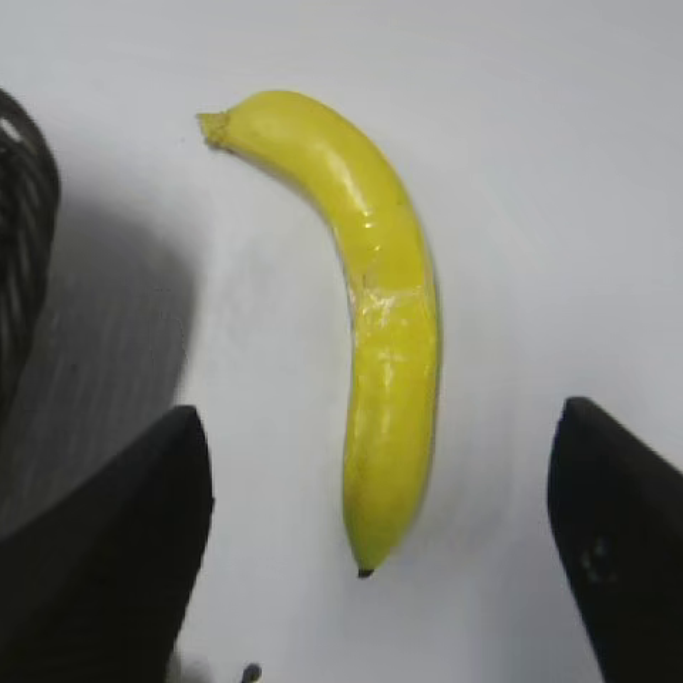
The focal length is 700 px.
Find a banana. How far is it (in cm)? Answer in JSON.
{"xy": [387, 327], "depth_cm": 23.0}
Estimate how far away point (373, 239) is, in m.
0.231
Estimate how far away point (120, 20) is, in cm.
25.8
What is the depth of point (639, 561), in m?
0.088
